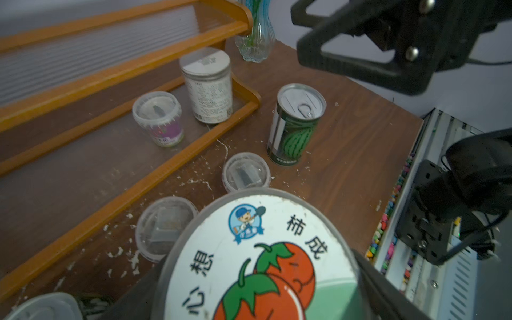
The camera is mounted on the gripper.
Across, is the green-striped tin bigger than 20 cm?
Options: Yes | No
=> No
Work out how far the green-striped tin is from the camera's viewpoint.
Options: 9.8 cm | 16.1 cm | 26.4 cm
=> 26.4 cm
